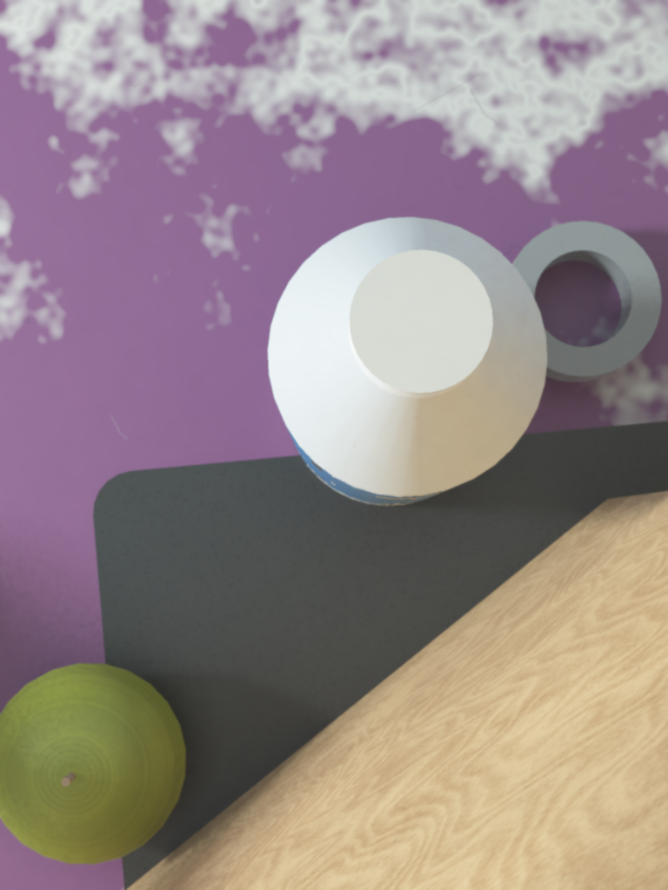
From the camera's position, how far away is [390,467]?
1.225 ft

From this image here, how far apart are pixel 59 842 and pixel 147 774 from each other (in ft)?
0.108

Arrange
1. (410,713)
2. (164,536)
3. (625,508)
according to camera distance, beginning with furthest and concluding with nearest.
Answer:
1. (164,536)
2. (625,508)
3. (410,713)

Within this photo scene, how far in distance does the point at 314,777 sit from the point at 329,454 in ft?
0.329

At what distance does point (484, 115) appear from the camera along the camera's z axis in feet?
1.750

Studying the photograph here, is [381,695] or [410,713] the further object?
[381,695]

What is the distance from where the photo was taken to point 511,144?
1.748ft

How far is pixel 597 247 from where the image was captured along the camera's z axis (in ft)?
1.678

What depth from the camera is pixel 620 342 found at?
510mm

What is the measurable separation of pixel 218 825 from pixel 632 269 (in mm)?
223

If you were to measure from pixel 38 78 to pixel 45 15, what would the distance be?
2.2 centimetres

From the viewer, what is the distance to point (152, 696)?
0.487 m

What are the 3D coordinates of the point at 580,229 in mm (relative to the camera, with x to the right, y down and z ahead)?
(81, -71, 512)

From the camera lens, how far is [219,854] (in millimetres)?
425

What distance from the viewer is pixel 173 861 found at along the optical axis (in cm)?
49.1

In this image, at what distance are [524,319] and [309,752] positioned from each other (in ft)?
0.591

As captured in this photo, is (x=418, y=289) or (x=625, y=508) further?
(x=625, y=508)

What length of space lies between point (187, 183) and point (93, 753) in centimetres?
19.5

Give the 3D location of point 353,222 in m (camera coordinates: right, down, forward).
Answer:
(0.007, -0.076, 0.531)

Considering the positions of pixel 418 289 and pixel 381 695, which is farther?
pixel 381 695

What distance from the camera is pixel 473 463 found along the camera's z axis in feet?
1.242

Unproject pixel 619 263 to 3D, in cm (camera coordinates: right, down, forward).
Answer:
(9.4, -5.9, 51.1)

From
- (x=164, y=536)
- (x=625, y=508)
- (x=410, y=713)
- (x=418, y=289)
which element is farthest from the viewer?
(x=164, y=536)
